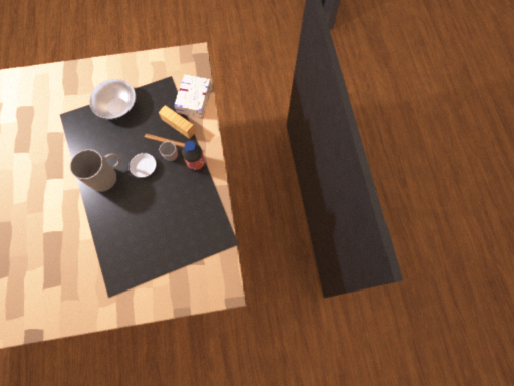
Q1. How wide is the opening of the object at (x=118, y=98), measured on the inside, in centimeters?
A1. Approx. 14.1 cm

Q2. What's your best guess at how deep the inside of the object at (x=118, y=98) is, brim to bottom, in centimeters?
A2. Approx. 4.3 cm

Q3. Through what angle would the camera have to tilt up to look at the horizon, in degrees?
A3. Approx. 71 degrees

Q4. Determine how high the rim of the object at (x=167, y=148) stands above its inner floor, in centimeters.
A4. Approx. 3.4 cm

